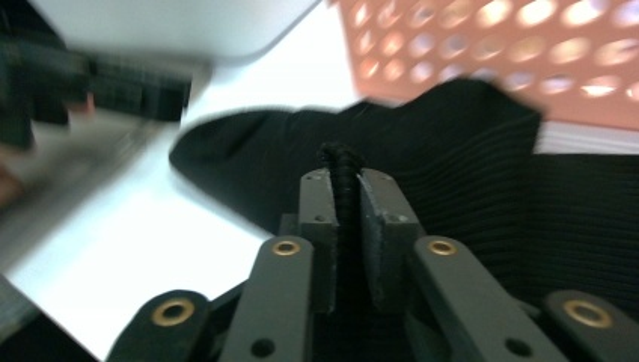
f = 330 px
**is the spot at pixel (568,252) nearer to camera compared to the spot at pixel (528,62)
Answer yes or no.**
yes

**How far is the spot at pixel (528,62) away from the spot at pixel (30,236)? Give it in cm. Tell me briefly.**
Close to 27.1 centimetres.

**What's the depth of the spot at pixel (30,236) in this frame? Give it in cm. Tell me briefly.**
About 18.4 centimetres from the camera.

**Compute the depth of the spot at pixel (231,192) in camera coordinates. Give it in cm. Tell me briefly.**
It's roughly 16.8 centimetres from the lens.

**I'd like the distance from the camera to the spot at pixel (47,331). Give it in cm. Tell me briefly.**
14.9 centimetres or so.

**How far would I have to move to get from the spot at pixel (128,269) to the spot at pixel (568,252) in a straight line? Give it in cm. Tell me briefly.**
Around 17.8 centimetres.

**Find the distance between the spot at pixel (217,261) and the camera. Give it in cm. Tell me briefly.**
Around 15.0 centimetres.

